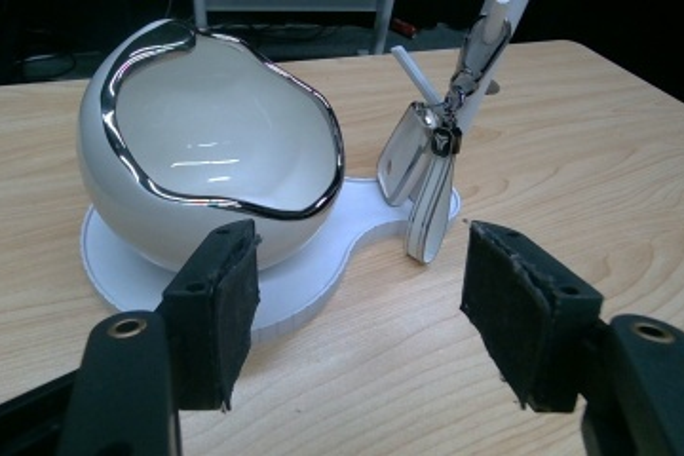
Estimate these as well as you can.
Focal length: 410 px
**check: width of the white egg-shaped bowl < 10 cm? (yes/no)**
no

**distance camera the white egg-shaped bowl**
approx. 25.9 cm

